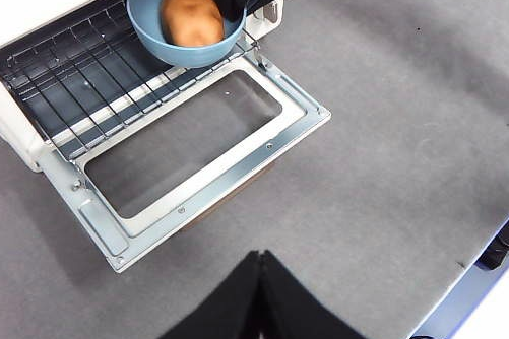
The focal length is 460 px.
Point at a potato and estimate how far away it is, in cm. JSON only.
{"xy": [194, 13], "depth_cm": 46.7}
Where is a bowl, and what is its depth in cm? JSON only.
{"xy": [155, 25], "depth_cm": 49.4}
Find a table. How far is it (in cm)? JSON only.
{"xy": [383, 133], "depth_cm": 57.9}
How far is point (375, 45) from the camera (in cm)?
65.0
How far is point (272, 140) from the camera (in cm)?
51.4
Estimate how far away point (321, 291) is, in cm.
48.3
